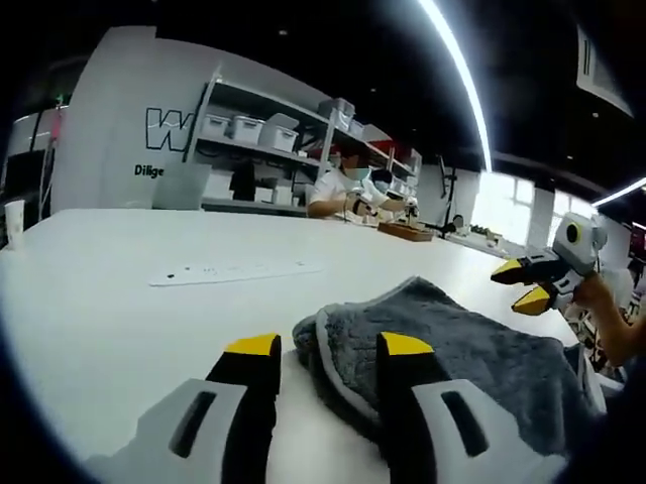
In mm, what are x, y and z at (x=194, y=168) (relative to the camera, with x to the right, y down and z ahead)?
(-1013, -558, 1338)

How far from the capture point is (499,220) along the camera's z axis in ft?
13.647

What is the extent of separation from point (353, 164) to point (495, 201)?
5073 millimetres

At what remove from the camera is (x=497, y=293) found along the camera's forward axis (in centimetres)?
41.5

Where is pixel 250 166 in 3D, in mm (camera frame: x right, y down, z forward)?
(-855, -844, 2196)

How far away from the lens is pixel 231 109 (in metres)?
1.947

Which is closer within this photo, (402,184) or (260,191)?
(260,191)

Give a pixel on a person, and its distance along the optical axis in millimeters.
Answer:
(348, 190), 1497 millimeters

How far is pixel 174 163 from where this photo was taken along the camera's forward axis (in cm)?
129.1

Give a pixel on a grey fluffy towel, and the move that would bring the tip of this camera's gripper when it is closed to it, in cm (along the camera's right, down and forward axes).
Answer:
(474, 354), offset (14.7, 5.9, 2.5)

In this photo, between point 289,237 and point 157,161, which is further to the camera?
point 157,161

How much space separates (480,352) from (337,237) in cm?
60.1

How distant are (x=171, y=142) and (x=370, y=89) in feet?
9.584

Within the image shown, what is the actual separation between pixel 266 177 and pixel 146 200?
5.144ft

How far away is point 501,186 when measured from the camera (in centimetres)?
408.6

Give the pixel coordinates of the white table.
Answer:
(91, 303)

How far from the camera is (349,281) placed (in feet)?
1.158

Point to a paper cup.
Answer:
(14, 222)

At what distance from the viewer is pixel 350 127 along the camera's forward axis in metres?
2.690

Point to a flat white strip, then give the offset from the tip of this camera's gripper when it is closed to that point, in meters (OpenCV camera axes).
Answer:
(231,269), offset (-0.140, -0.009, 0.171)

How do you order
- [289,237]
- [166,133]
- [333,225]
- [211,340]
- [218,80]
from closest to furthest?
[211,340] < [289,237] < [333,225] < [218,80] < [166,133]

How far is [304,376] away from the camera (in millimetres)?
138
